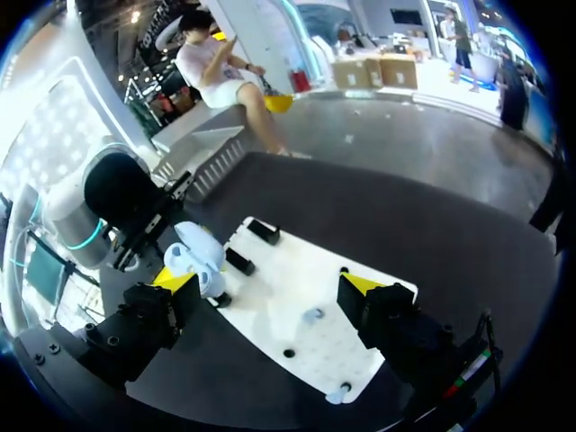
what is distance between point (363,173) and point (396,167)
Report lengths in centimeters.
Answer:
120.9 cm
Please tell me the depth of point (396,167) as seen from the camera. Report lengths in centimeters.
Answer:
The depth is 122.8 cm.
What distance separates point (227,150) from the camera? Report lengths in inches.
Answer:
Somewhere near 18.4 in.
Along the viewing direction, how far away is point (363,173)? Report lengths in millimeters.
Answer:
Roughly 322 mm from the viewpoint.
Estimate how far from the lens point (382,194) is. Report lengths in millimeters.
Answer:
That's 276 mm.
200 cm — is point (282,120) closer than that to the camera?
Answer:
No
